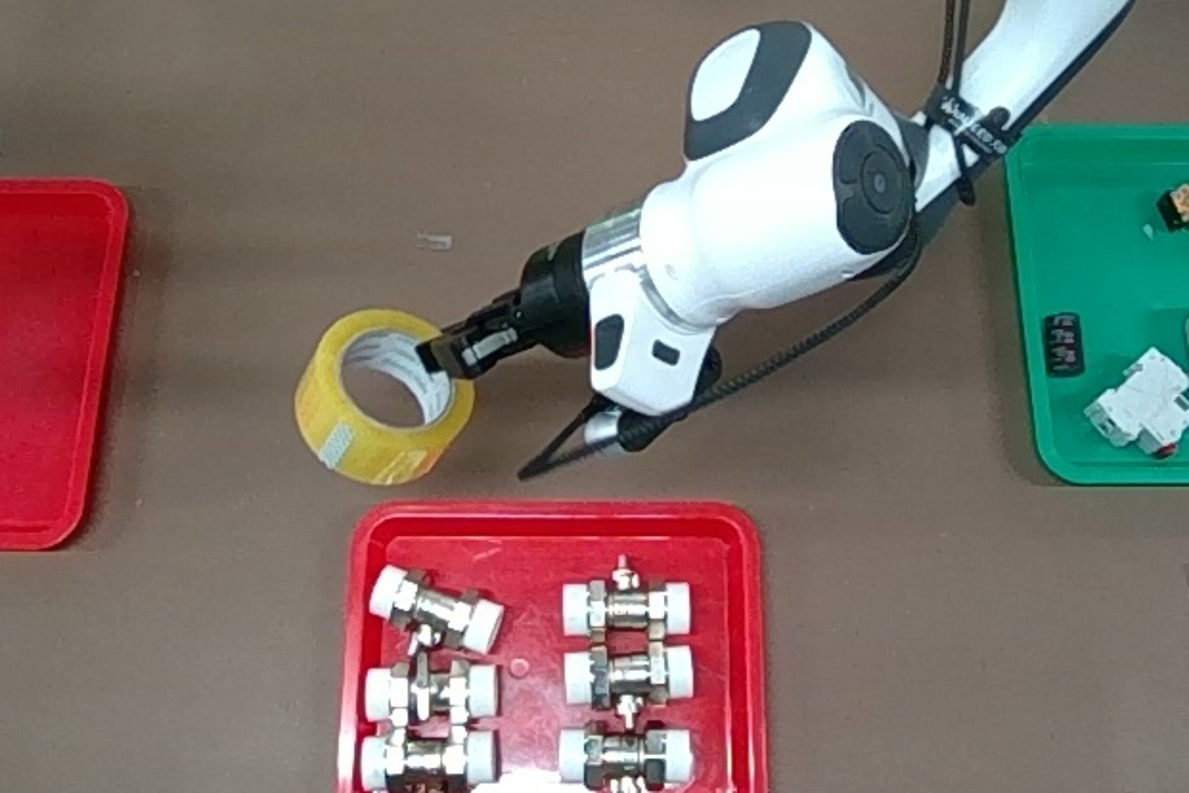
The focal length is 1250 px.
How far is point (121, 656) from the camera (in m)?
1.028
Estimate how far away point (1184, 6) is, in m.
1.222
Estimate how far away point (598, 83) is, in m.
1.200
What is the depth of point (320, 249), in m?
1.147
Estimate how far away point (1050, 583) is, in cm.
104.7
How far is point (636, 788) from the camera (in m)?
0.959
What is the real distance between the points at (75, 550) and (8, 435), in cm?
12.5
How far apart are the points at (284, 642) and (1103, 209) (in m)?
0.826
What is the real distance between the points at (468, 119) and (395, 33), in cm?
12.0
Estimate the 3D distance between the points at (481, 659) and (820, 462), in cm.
33.3
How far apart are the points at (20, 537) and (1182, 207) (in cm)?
105.7
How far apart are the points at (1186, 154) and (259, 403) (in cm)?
87.6
